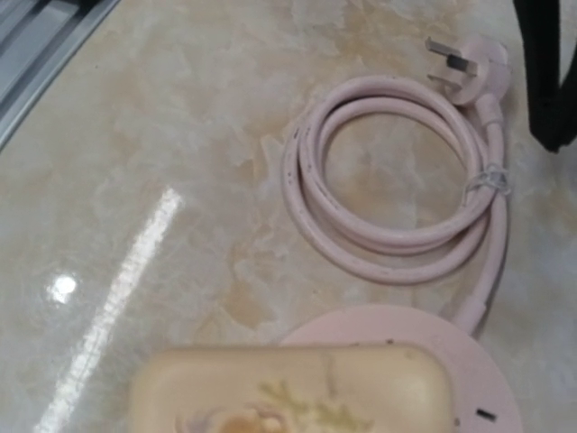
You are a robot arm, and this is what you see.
[request] What's the depth to the spot at pixel column 261, row 83? Roughly is fine. Spell it out.
[reply] twenty-two centimetres
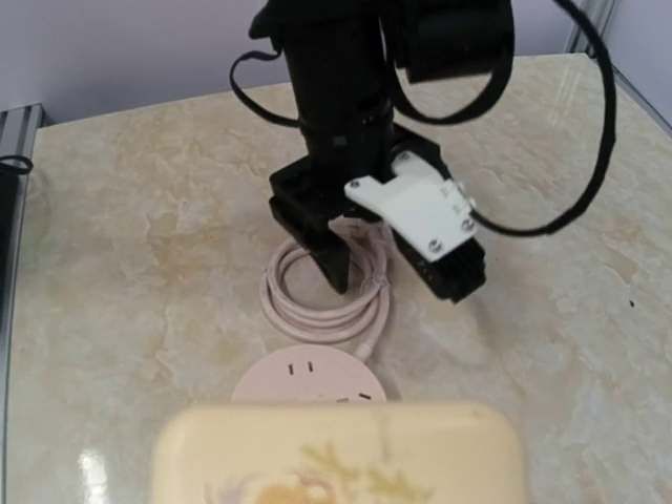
[request] What's the depth to the spot at pixel column 540, row 387? Roughly is fine. Spell it out.
[reply] thirty-seven centimetres
